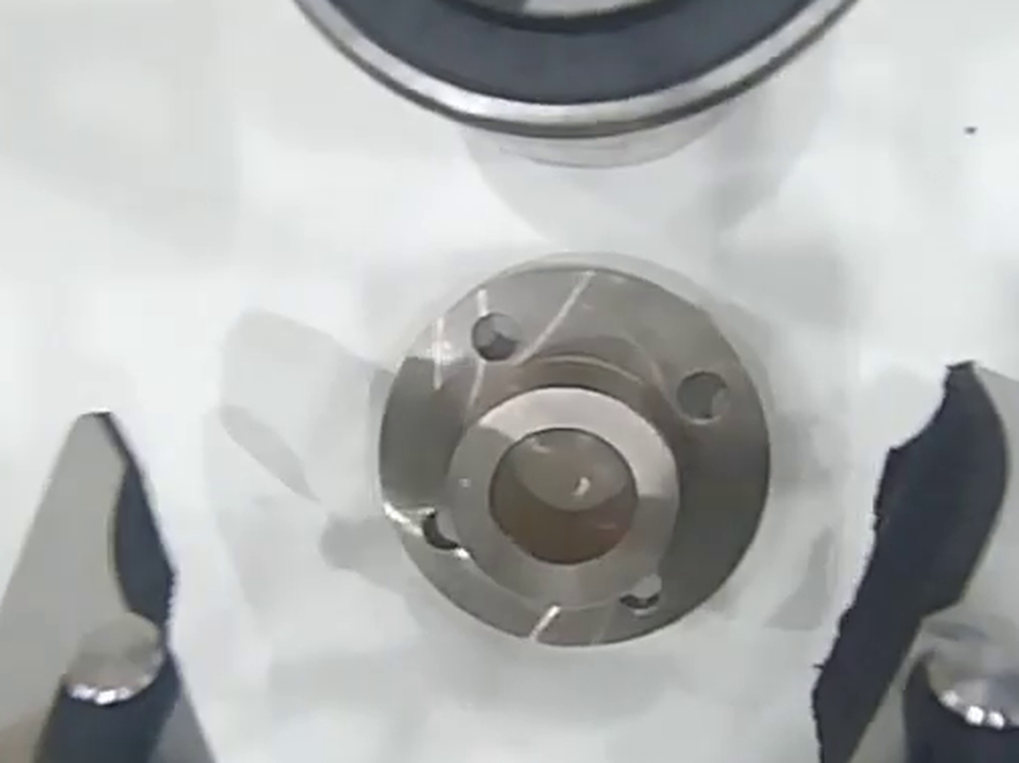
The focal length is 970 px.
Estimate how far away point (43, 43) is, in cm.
14.6
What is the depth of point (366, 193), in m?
0.144
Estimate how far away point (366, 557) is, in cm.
15.7
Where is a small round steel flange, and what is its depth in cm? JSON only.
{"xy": [573, 481], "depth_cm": 13.7}
